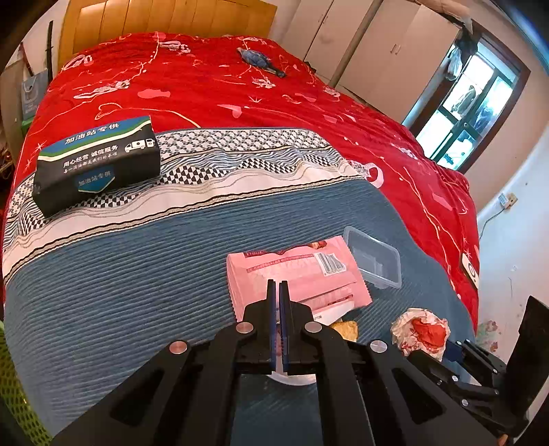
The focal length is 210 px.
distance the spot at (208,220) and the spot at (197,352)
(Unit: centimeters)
16.3 cm
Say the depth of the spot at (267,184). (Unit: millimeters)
286 mm
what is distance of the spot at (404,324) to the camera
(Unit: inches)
5.7 in
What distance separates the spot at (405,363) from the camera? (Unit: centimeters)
5.4 cm
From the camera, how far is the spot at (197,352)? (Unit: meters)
0.068 m
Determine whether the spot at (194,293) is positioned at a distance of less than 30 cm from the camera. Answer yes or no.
yes
